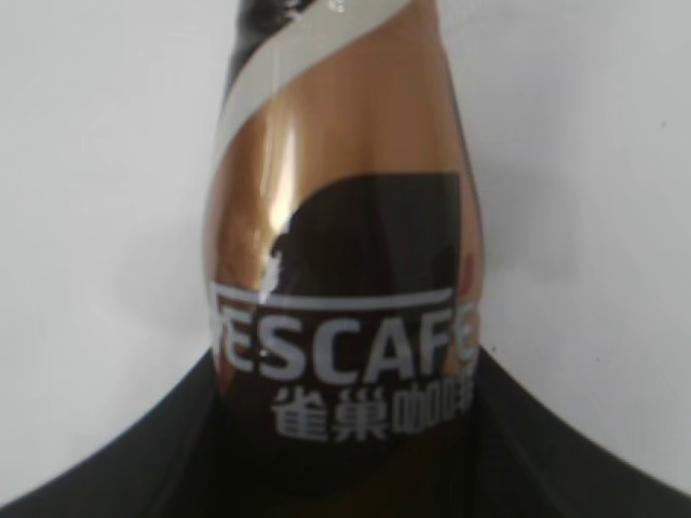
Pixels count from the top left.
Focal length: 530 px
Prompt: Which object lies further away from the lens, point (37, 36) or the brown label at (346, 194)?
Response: point (37, 36)

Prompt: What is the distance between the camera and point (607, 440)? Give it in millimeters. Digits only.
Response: 139

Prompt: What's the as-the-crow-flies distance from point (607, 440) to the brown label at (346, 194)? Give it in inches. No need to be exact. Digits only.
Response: 4

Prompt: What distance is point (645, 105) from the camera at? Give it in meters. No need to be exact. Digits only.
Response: 0.12

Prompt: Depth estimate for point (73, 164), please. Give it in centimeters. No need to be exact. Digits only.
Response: 15

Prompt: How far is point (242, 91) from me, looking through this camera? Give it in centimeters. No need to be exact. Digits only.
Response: 9

